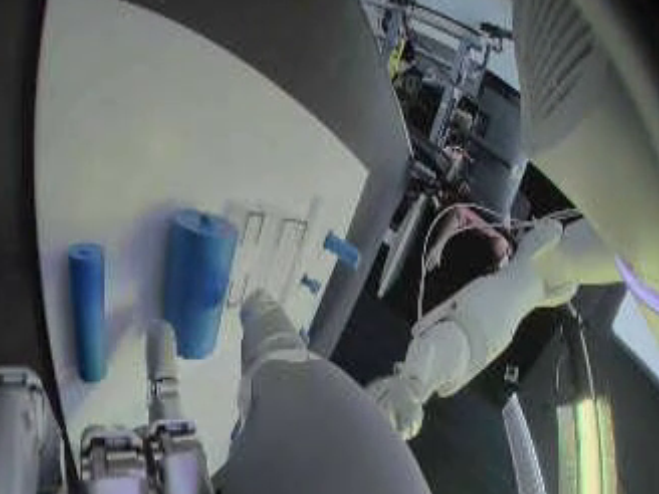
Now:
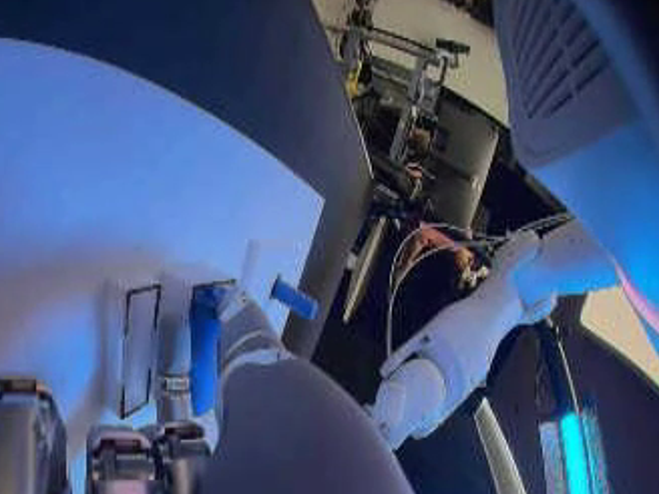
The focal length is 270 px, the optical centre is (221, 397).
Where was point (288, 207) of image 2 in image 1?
[335, 171]
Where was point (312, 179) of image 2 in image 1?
[356, 149]
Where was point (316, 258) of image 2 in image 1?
[360, 222]
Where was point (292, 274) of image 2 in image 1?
[340, 230]
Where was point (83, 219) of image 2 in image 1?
[222, 155]
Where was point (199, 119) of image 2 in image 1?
[289, 101]
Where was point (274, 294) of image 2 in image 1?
[326, 245]
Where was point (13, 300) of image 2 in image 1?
[176, 196]
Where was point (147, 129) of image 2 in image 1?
[261, 104]
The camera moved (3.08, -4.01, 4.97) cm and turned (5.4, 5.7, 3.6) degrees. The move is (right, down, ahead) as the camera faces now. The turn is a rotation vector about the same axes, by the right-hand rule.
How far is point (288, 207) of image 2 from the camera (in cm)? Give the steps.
Match in image 1: (335, 171)
Lens distortion: too large to triangulate
Estimated depth ≈ 20.8 cm
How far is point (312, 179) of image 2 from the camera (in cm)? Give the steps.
Match in image 1: (356, 149)
Lens distortion: too large to triangulate
Estimated depth ≈ 22.6 cm
